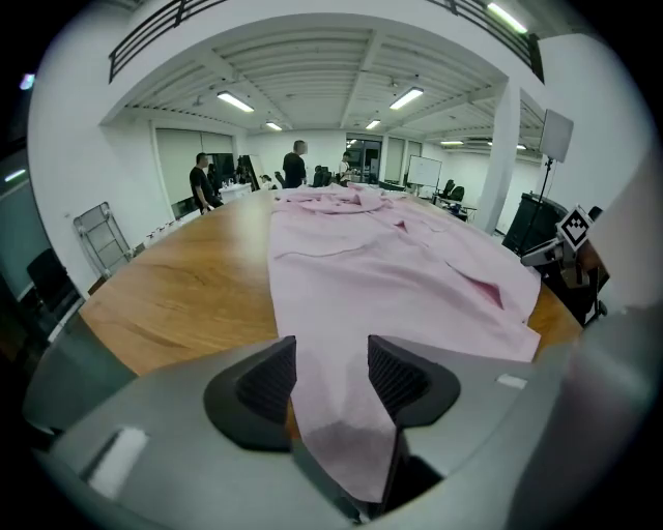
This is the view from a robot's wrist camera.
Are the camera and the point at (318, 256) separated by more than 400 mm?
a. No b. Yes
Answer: a. No
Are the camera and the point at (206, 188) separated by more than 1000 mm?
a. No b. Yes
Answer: b. Yes
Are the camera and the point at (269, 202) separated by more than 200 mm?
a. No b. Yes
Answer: b. Yes
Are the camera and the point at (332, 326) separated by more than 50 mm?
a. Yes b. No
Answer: a. Yes
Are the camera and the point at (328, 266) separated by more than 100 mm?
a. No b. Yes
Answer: b. Yes
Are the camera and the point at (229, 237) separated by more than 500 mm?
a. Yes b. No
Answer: b. No
